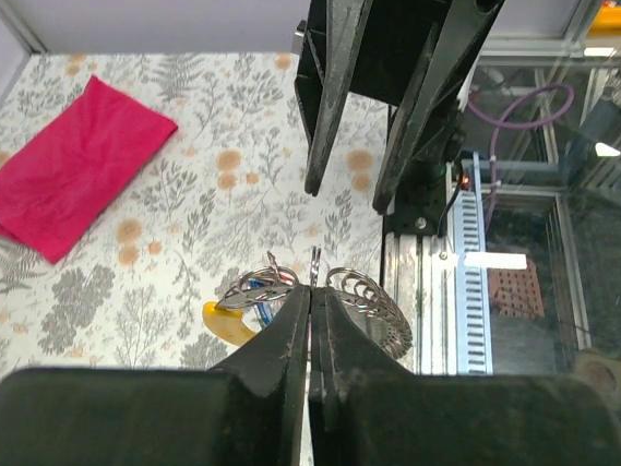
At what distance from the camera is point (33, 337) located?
55.9 cm

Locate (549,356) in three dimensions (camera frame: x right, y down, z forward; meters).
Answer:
(0.275, 0.142, 0.477)

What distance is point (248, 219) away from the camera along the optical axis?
0.610 m

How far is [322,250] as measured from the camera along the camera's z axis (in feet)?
1.884

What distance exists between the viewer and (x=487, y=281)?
1.733ft

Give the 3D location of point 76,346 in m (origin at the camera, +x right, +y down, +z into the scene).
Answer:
(-0.302, 0.147, 0.547)

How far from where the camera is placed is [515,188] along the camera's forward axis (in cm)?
59.0

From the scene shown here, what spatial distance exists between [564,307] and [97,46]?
95.2 cm

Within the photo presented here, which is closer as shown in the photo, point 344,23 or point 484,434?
point 484,434

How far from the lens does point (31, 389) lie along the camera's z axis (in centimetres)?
3.3

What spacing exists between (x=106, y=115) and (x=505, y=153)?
2.122ft

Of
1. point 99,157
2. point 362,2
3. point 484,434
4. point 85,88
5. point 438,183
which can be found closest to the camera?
point 484,434

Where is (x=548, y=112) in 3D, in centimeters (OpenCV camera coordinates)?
(36.8, -18.6, 64.7)

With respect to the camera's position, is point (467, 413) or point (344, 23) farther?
point (344, 23)

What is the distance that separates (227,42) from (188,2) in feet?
0.310

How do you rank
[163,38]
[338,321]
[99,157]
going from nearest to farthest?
[338,321] < [99,157] < [163,38]

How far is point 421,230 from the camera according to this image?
0.562 meters

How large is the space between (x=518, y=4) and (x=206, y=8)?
53.4cm

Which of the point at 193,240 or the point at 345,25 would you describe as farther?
the point at 193,240

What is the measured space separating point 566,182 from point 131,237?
0.625 meters

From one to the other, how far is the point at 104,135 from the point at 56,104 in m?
0.162

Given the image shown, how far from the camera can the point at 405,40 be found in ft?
0.585

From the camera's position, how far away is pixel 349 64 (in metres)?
0.146
